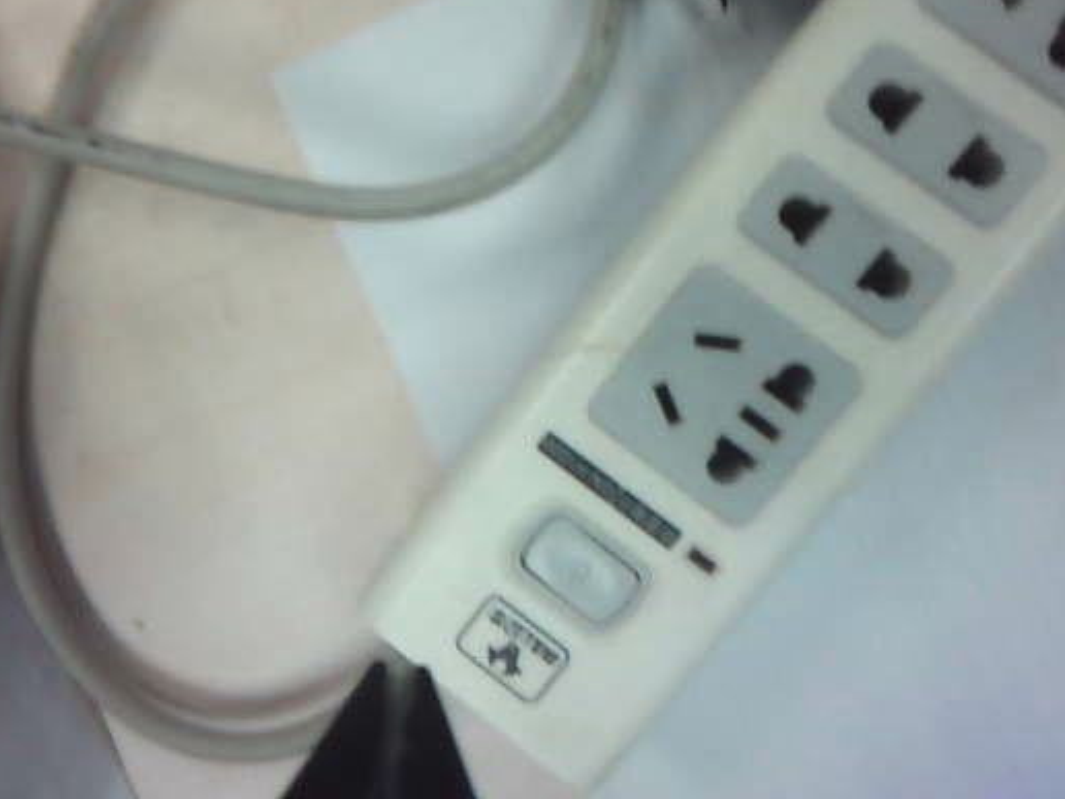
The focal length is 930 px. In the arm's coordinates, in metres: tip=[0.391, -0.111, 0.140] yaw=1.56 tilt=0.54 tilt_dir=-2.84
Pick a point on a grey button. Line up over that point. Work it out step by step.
Grey button: pixel (566, 560)
Going straight down, the gripper lands at: (512, 521)
Gap right in the image ≈ 0.010 m
Gap up in the image ≈ -0.007 m
Image right, in the arm's axes = (cos(yaw), sin(yaw)) = (cos(1.56), sin(1.56)) = (0.011, 1.000)
Image up, in the arm's axes = (-sin(yaw), cos(yaw)) = (-1.000, 0.011)
Move = gap right × image right + gap up × image up = 0.010 × (0.011, 1.000) + (-0.007) × (-1.000, 0.011) = (0.007, 0.010) m
Goal = tip + move = (0.391, -0.111) + (0.007, 0.010) = (0.398, -0.101) m
Length of the move = √(0.007² + 0.010²) = 0.012 m
Lined up before the move (within 0.02 m)? 0.012 < 0.02, so yes
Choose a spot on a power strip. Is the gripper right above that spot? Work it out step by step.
Power strip: pixel (942, 116)
Going straight down, the gripper lands at: (512, 521)
Gap right in the image ≈ 0.069 m
Gap up in the image ≈ 0.071 m
Image right, in the arm's axes = (cos(yaw), sin(yaw)) = (cos(1.56), sin(1.56)) = (0.011, 1.000)
Image up, in the arm's axes = (-sin(yaw), cos(yaw)) = (-1.000, 0.011)
Move = gap right × image right + gap up × image up = 0.069 × (0.011, 1.000) + 0.071 × (-1.000, 0.011) = (-0.070, 0.070) m
Goal = tip + move = (0.391, -0.111) + (-0.070, 0.070) = (0.321, -0.041) m
Length of the move = √((-0.070)² + 0.070²) = 0.099 m
Lined up (within 0.02 m)? 0.099 ≥ 0.02, so no
